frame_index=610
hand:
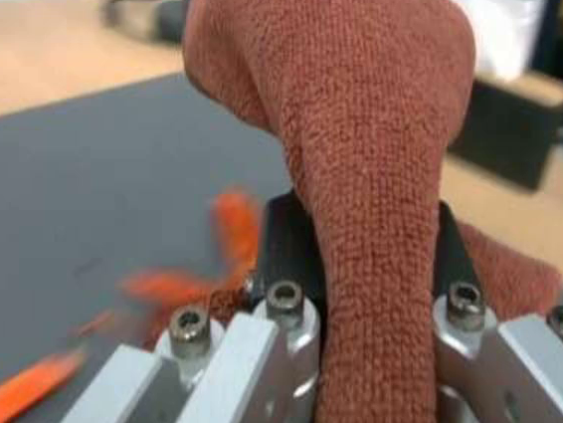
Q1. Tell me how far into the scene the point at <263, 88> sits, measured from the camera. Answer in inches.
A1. 5.3 inches

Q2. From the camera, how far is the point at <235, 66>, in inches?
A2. 5.8 inches

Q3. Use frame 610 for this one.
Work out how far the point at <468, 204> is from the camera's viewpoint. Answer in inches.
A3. 20.0 inches

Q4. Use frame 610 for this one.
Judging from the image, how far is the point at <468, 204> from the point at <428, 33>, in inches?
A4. 16.2 inches

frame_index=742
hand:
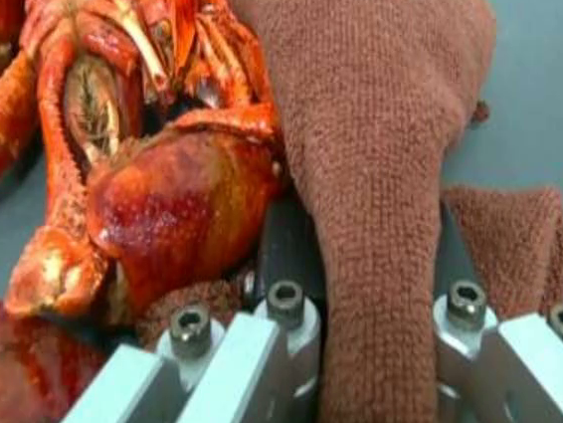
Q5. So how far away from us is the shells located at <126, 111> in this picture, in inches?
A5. 5.4 inches

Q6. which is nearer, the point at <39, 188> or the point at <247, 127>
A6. the point at <247, 127>

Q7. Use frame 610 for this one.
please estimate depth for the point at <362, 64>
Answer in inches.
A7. 4.5 inches

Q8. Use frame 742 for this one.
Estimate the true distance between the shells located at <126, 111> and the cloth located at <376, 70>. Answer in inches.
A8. 2.8 inches

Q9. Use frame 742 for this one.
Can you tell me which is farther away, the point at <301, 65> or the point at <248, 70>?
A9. the point at <248, 70>

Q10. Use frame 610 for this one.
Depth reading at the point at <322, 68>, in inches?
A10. 4.6 inches

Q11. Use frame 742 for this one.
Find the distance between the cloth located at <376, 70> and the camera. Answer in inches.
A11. 4.6 inches

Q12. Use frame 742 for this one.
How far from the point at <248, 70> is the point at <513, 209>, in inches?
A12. 3.4 inches

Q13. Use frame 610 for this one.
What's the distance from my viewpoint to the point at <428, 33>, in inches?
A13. 5.0 inches

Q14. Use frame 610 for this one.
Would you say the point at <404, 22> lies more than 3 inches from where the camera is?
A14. yes

